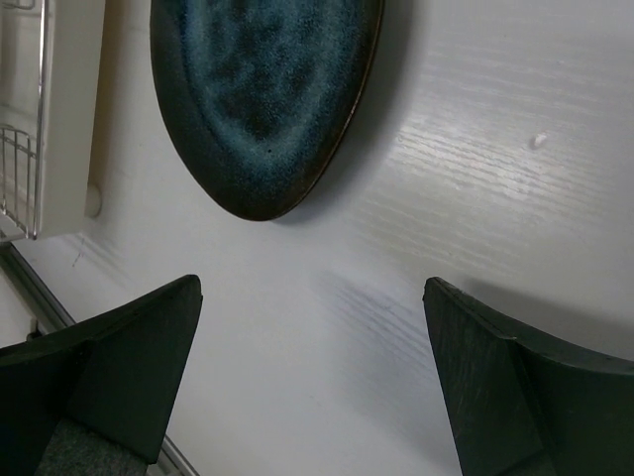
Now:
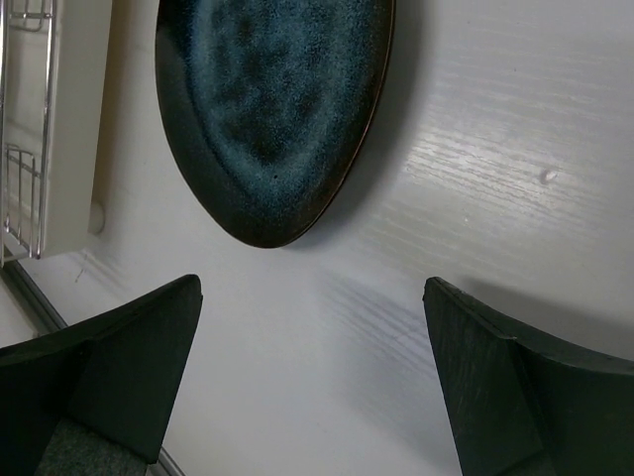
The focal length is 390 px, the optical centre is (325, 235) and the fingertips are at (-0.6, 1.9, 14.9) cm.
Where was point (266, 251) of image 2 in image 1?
[259, 224]
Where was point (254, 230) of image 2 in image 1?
[248, 204]
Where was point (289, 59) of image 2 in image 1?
[283, 34]
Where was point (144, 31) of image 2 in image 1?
[139, 10]
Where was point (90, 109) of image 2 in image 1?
[85, 91]
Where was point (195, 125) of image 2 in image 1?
[190, 103]
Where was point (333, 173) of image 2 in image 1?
[325, 144]
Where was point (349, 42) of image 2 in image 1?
[341, 13]
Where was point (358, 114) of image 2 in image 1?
[350, 84]
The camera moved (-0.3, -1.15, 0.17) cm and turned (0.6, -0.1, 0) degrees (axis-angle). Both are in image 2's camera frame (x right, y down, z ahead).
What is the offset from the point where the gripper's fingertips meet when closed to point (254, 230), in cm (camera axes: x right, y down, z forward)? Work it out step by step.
In image 1: (248, 204)
Lens distortion: small
Corrected for the turn = (248, 204) rotated by (-0.6, 0.1, 0) degrees = (249, 208)
Shift in y = 208 - 230 = -22 px
Pixels from centre = 208 - 235 = -27 px
Depth = (focal length · move down - pixels from centre · move ahead) / shift = (390 · (-1.15) - (-27) · 0.17) / (-22) = (-448.5 - (-4.59)) / (-22) = -443.91 / (-22) = 20.2 cm
Right of the camera = (x - centre x) · depth / focal length = (254 - 325) · 20.2 / 390 = -3.7 cm
Down from the camera = (y - centre y) · depth / focal length = (230 - 235) · 20.2 / 390 = -0.3 cm
Offset = (right, down, depth) - fingertips = (-3.7, -0.3, 20.2) - (-0.6, 1.9, 14.9) = (-3.1, -2.2, 5.3) cm
Between the fingers? no
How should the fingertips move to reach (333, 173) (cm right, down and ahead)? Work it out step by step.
In image 1: (325, 144)
Lens distortion: small
Corrected for the turn = (325, 144) rotated by (-0.6, 0.1, 0) degrees = (326, 148)
Shift in y = 148 - 173 = -25 px
Pixels from centre = 148 - 235 = -87 px
Depth = (focal length · move down - pixels from centre · move ahead) / shift = (390 · (-1.15) - (-87) · 0.17) / (-25) = (-448.5 - (-14.79)) / (-25) = -433.71 / (-25) = 17.3 cm
Right of the camera = (x - centre x) · depth / focal length = (333 - 325) · 17.3 / 390 = 0.4 cm
Down from the camera = (y - centre y) · depth / focal length = (173 - 235) · 17.3 / 390 = -2.8 cm
Offset = (right, down, depth) - fingertips = (0.4, -2.8, 17.3) - (-0.6, 1.9, 14.9) = (1.0, -4.7, 2.4) cm
Between the fingers? no
